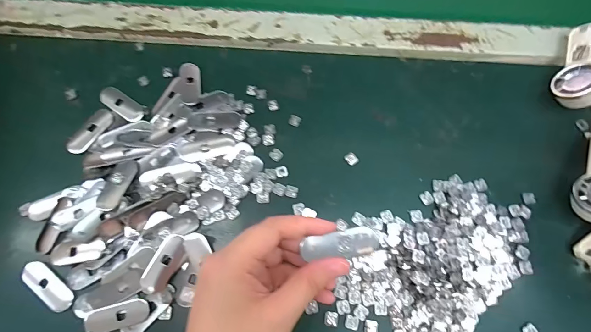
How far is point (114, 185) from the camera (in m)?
0.28
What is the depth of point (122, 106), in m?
0.32
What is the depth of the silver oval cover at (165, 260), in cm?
26.9
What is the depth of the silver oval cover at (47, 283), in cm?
26.6
